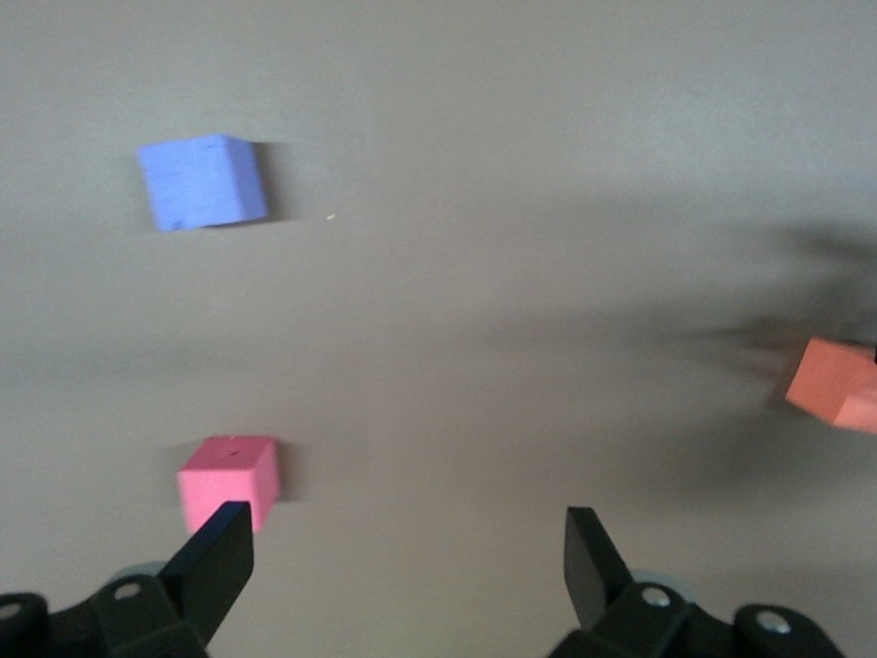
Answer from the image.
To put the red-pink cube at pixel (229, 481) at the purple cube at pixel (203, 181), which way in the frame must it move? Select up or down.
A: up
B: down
A
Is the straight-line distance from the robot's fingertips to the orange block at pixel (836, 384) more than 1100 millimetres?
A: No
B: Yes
A
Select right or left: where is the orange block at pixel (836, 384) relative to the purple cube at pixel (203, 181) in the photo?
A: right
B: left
A
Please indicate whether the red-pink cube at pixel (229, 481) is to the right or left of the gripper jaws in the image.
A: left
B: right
A
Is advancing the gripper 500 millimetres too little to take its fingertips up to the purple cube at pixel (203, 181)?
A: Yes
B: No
B
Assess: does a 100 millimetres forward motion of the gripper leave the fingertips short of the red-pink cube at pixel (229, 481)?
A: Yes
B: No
A
